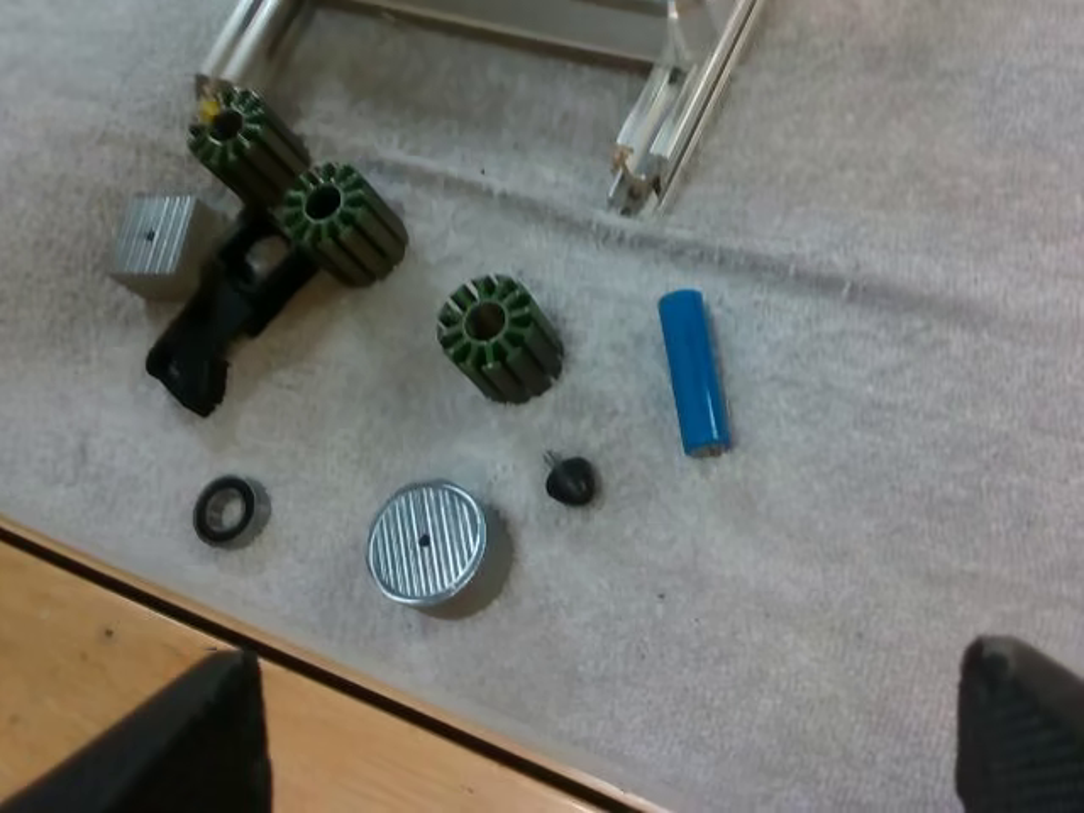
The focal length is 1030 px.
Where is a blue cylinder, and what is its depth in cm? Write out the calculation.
Pixel: (686, 334)
Edges: (680, 292), (709, 454)
Apparent size = sqrt((709 - 680)**2 + (454 - 292)**2) = 165 px
Actual size ~ 6.6 cm
Depth = focal length * actual size / apparent size = 1030 * 6.6 / 165 = 41.2 cm
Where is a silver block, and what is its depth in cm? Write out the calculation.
Pixel: (166, 236)
Edges: (140, 295), (185, 195)
Apparent size = sqrt((185 - 140)**2 + (295 - 195)**2) = 110 px
Actual size ~ 5.2 cm
Depth = focal length * actual size / apparent size = 1030 * 5.2 / 110 = 48.7 cm
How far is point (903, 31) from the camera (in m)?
0.429
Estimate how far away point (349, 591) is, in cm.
41.9
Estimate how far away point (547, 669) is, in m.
0.385
